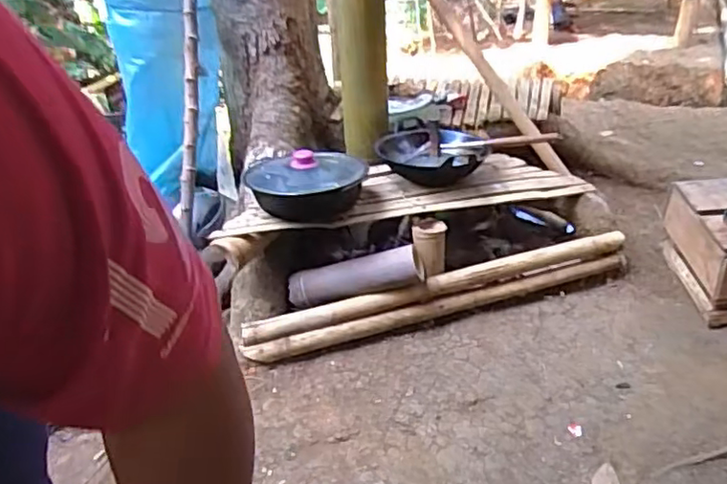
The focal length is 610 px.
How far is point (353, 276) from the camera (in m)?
1.300
